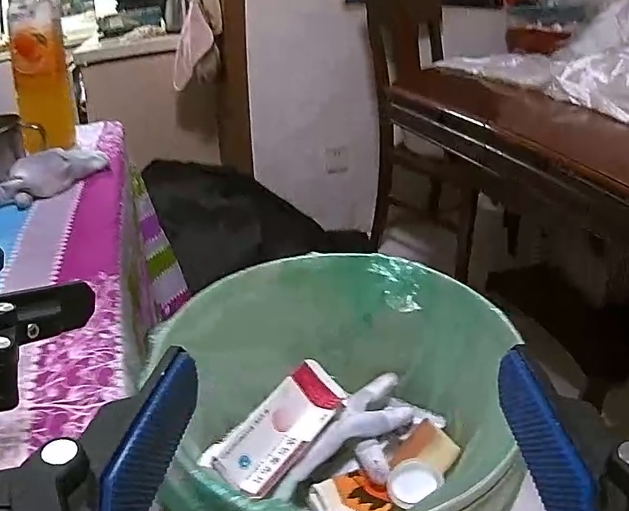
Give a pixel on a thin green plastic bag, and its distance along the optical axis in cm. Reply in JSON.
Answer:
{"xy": [350, 310], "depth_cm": 41.4}

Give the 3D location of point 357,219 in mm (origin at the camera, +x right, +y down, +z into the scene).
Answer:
(173, -147, 1986)

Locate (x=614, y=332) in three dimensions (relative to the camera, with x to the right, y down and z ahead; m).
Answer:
(0.729, 0.201, 1.033)

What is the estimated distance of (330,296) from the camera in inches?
16.22

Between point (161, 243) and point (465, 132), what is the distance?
61.5cm

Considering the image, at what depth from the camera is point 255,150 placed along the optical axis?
1.69 meters

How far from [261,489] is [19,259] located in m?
0.31

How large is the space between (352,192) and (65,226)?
1522mm

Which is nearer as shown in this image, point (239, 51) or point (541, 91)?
point (541, 91)

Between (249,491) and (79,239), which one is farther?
(79,239)

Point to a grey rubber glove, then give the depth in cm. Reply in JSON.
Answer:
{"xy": [358, 417], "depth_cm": 37.7}

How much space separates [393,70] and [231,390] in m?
1.49

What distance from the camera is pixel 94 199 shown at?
1.762 feet

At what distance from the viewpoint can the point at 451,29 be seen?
1755mm

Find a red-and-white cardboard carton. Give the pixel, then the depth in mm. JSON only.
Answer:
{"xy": [274, 425], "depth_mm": 387}

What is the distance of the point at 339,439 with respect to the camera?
369 millimetres

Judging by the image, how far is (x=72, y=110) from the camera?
70.5cm

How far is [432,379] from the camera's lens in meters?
0.39

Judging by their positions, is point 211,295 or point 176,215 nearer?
point 211,295

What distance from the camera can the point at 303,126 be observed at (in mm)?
1714
